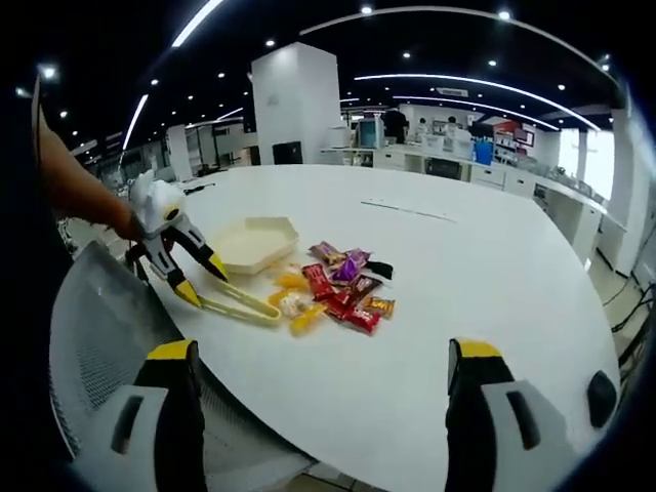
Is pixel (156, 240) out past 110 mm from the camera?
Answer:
Yes
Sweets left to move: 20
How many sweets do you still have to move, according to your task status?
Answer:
20 sweets
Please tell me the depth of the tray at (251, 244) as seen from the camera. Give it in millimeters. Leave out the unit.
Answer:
445
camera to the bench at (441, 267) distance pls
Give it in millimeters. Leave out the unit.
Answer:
340
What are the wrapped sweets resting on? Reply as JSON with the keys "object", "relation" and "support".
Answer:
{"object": "wrapped sweets", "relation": "on", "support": "white table"}
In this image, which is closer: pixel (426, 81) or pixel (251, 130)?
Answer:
pixel (251, 130)
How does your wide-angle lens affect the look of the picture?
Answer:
Strong fisheye distortion with dark corners
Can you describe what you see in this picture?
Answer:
A gripper with yellow tips holds a pair of tongs beside a pile of wrapped sweets and a cream dish on a white table, in a large room with a dark ceiling and strip lights.
